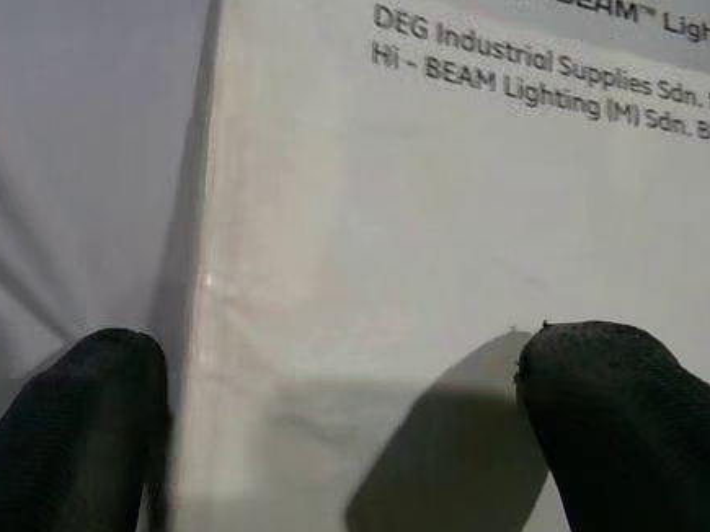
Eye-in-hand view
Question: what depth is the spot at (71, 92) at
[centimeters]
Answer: From where the picture was taken, the spot at (71, 92) is about 9.7 centimeters away.

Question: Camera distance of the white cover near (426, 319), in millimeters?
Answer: From the lens, the white cover near (426, 319) is about 105 millimeters away.

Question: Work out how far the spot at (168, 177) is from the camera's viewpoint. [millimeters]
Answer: The spot at (168, 177) sits 97 millimeters from the camera.

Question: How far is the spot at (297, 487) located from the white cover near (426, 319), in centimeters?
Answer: The actual distance between the spot at (297, 487) and the white cover near (426, 319) is close to 3.3 centimeters.

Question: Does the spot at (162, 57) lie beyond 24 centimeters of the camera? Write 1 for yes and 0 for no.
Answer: 0

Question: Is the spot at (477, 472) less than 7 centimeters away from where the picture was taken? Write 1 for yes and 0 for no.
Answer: 0

